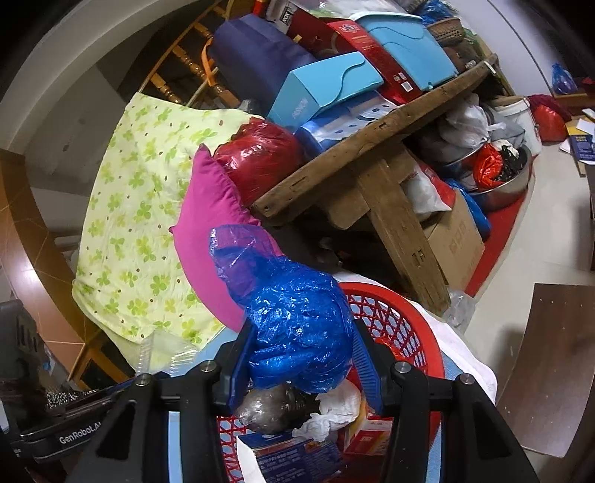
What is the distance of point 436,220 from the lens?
1.989 feet

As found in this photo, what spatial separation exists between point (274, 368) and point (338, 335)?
0.034 m

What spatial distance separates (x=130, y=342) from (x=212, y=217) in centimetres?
121.4

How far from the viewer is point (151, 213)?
0.985 meters

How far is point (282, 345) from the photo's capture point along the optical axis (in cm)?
9.8

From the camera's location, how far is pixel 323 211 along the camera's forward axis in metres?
0.444

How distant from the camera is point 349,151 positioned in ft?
1.276

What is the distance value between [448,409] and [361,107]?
0.581 m

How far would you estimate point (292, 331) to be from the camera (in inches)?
3.97

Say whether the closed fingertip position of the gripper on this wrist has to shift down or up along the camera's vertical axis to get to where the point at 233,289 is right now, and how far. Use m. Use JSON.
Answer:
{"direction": "up", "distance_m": 0.020}

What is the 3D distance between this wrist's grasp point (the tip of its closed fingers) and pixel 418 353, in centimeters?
10.0

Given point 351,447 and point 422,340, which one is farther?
point 351,447

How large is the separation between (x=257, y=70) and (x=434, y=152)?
0.789 m

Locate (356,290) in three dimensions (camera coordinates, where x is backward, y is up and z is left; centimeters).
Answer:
(-21.8, -2.8, -5.3)

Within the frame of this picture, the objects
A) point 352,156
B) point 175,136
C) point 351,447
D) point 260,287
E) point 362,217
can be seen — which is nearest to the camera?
point 260,287

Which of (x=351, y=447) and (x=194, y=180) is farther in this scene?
(x=194, y=180)

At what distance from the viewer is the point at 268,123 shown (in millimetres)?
389

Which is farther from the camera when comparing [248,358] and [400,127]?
[400,127]

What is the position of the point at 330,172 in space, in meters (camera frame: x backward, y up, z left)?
(-0.385, 0.159, -0.051)

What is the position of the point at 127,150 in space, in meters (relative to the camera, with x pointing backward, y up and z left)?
(-0.909, 0.639, 0.997)

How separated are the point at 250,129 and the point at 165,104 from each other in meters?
0.902

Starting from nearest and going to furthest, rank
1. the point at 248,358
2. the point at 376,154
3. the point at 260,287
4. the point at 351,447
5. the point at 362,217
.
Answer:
1. the point at 248,358
2. the point at 260,287
3. the point at 351,447
4. the point at 376,154
5. the point at 362,217

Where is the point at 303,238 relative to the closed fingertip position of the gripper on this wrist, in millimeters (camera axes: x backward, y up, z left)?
(-990, 149, -10)

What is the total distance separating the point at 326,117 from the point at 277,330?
48.3 cm

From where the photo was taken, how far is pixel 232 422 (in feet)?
0.670

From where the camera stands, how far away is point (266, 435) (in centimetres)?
16.2

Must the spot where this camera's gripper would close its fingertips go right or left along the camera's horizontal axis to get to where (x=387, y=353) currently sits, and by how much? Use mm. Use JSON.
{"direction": "right", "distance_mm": 35}
